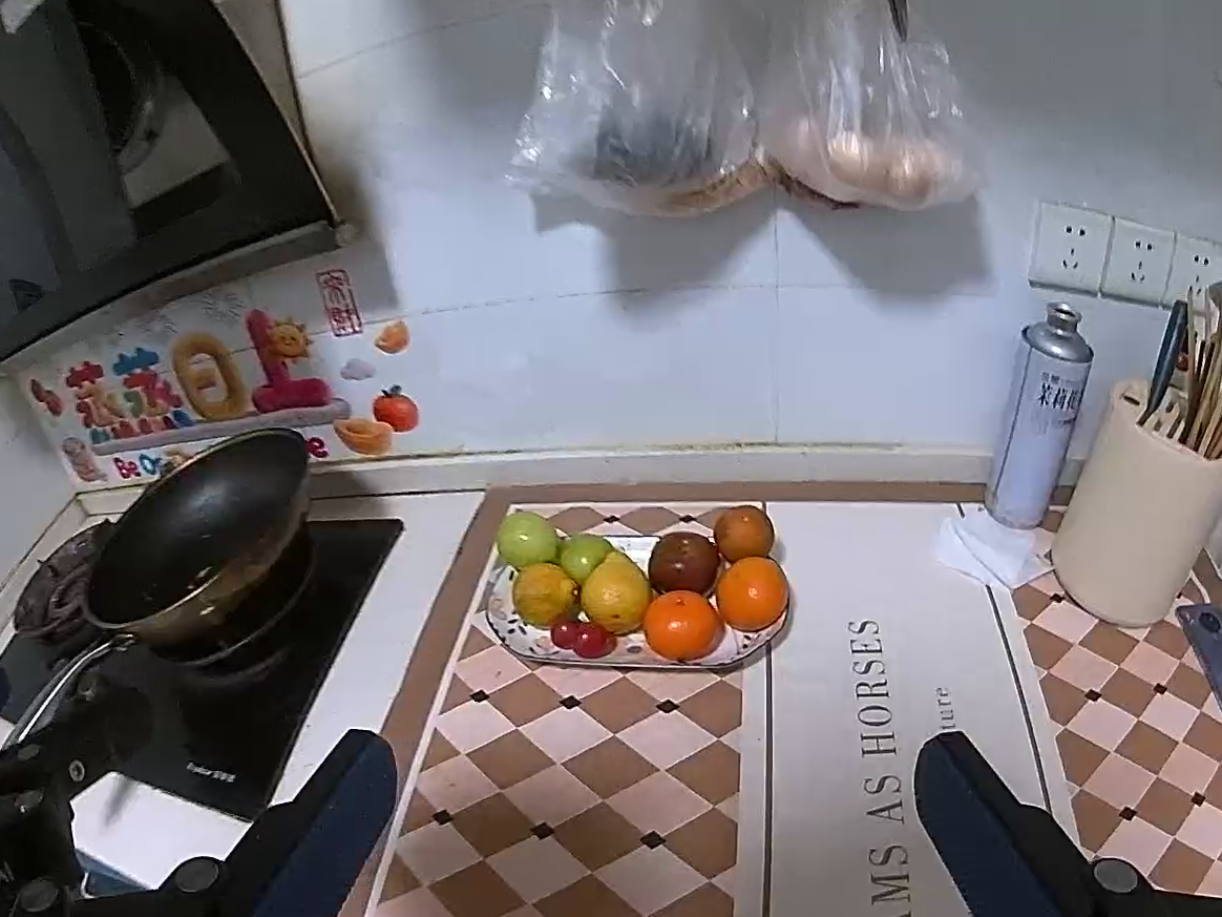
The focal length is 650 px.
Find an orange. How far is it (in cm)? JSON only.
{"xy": [683, 628], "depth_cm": 52.6}
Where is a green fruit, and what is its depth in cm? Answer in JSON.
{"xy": [526, 534], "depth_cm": 59.9}
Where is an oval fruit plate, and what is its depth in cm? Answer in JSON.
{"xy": [513, 633], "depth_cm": 57.9}
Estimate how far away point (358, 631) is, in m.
0.623
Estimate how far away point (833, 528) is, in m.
0.670
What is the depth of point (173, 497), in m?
0.644
